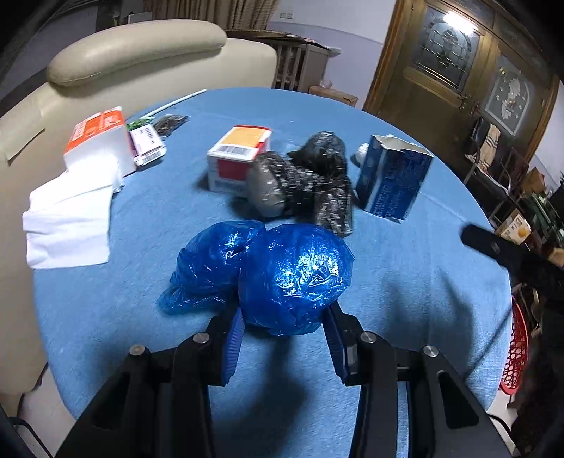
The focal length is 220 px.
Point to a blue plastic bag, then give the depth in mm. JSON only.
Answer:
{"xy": [293, 278], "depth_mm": 95}

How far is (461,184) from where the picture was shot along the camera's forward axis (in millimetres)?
405

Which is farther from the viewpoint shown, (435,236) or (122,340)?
(435,236)

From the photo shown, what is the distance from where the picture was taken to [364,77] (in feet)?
5.819

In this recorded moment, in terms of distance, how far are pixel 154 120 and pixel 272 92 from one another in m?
0.367

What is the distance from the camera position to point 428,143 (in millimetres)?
1954

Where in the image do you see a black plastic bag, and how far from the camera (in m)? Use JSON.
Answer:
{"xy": [303, 180], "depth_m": 0.182}

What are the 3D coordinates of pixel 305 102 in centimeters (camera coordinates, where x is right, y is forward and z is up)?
(6.8, 50.9, 38.6)

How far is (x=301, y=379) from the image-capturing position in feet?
0.399

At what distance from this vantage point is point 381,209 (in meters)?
0.231

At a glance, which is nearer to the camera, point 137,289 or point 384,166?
point 137,289

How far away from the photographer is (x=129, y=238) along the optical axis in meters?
0.166

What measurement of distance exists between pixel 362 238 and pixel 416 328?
10.6cm

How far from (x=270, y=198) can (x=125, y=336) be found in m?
0.159

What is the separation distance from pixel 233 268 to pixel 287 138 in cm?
29.2

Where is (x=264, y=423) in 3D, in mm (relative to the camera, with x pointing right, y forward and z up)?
(-10, 99, -113)

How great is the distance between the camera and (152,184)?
0.705 feet

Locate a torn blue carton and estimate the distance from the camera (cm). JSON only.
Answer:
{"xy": [395, 176], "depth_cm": 19.7}

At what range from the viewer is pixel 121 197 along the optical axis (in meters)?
0.196

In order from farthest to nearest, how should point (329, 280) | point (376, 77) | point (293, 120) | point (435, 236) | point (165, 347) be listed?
1. point (376, 77)
2. point (293, 120)
3. point (435, 236)
4. point (165, 347)
5. point (329, 280)
